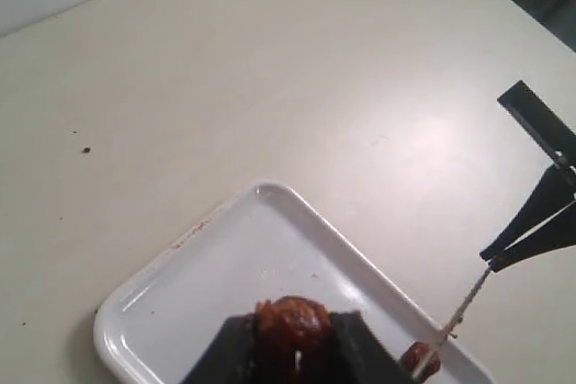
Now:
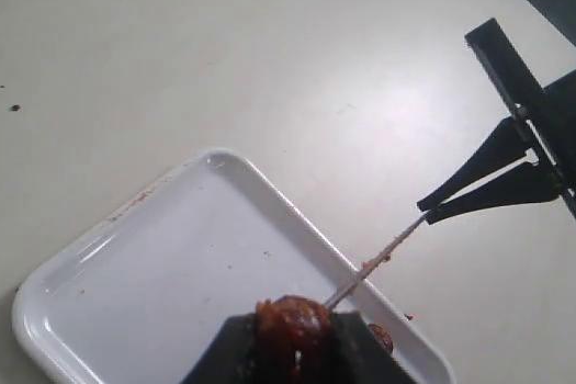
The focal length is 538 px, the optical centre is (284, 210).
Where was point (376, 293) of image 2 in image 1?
[420, 313]
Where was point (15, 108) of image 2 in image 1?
[87, 150]
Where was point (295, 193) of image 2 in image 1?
[338, 220]
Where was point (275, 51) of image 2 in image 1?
[313, 91]
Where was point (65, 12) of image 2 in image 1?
[127, 65]
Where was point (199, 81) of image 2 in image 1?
[245, 121]
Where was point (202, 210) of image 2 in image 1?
[254, 237]
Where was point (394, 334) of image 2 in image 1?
[441, 353]
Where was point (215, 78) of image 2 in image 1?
[260, 118]
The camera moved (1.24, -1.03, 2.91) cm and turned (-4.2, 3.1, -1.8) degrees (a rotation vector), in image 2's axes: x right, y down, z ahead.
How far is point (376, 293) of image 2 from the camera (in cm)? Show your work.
Same point in image 1: (420, 313)
Lens distortion: small
Without the rotation = (420, 313) rotated by (4.2, -3.1, 1.8) degrees = (385, 275)
Shift in y = 275 - 293 = -18 px
Pixels from centre = 275 - 210 = 65 px
Depth = (focal length * move down - pixels from centre * move ahead) / shift = (538 * (-1.03) - 65 * 2.91) / (-18) = (-554.14 - 189.15) / (-18) = -743.29 / (-18) = 41.3 cm
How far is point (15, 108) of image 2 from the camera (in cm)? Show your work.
Same point in image 1: (87, 150)
Lens distortion: small
Without the rotation = (87, 150) rotated by (4.2, -3.1, 1.8) degrees = (53, 101)
Shift in x = 53 - 15 = 38 px
Pixels from centre = 53 - 284 = -231 px
Depth = (focal length * move right - pixels from centre * move ahead) / shift = (538 * 1.24 - (-231) * 2.91) / 38 = (667.12 - (-672.21)) / 38 = 1339.33 / 38 = 35.2 cm
